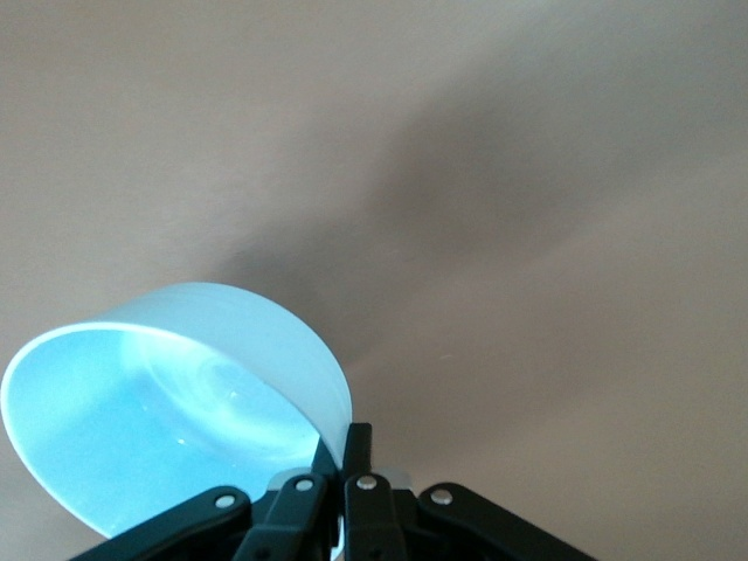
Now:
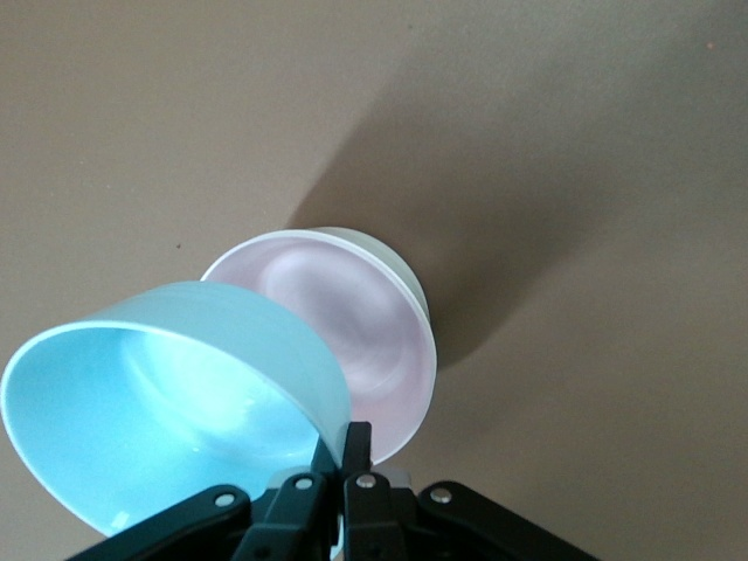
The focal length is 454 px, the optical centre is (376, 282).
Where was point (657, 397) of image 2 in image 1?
hidden
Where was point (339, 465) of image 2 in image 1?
on the gripper
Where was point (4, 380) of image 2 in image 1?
moved
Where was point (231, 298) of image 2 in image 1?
moved
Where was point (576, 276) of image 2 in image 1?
hidden
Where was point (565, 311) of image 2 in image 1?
hidden
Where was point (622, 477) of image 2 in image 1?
hidden
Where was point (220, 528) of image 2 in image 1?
on the gripper
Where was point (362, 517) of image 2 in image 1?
on the gripper
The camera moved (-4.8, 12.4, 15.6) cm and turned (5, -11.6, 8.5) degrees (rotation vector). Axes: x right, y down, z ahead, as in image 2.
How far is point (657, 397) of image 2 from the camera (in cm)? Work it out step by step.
Match in image 1: hidden, so can't triangulate
Depth ≈ 23.8 cm
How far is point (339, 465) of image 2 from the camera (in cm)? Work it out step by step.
Match in image 1: it moves with the camera, so can't triangulate
Depth ≈ 13.2 cm
